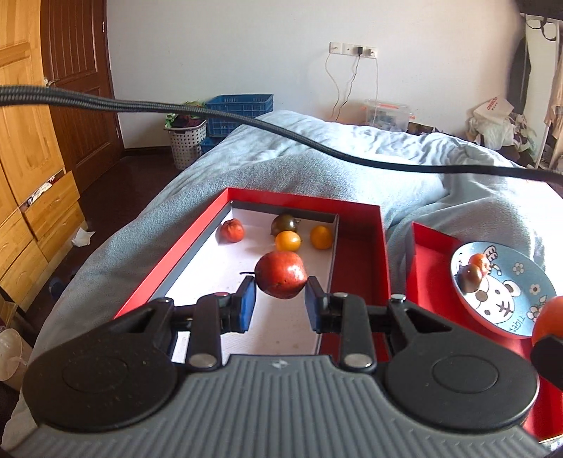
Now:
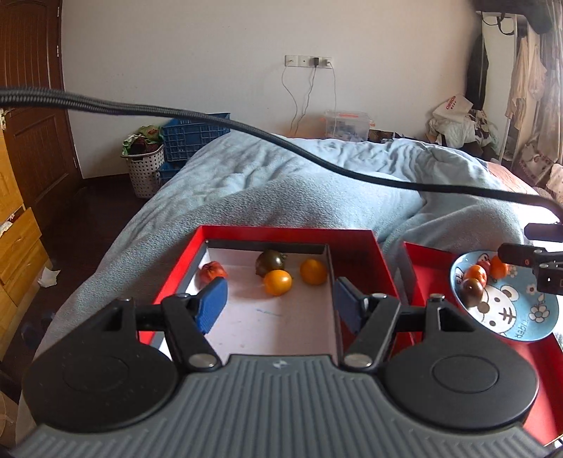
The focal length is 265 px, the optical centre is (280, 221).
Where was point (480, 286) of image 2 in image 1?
[479, 273]
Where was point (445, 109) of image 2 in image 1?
[486, 109]
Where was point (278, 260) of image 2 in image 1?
[291, 223]
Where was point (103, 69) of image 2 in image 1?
[150, 45]
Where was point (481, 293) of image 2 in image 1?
[479, 280]
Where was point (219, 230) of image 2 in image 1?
[243, 193]
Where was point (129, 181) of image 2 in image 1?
[170, 153]
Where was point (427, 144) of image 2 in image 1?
[462, 141]
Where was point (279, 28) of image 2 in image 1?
[324, 15]
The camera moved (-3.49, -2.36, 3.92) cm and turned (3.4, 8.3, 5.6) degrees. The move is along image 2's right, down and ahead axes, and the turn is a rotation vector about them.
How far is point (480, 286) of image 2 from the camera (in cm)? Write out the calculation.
In image 1: (479, 273)
Lens distortion: too large to triangulate
Estimated depth ~ 26.4 cm
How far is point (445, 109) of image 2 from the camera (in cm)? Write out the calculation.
In image 1: (486, 109)
Lens distortion: too large to triangulate
Estimated depth ~ 179.9 cm
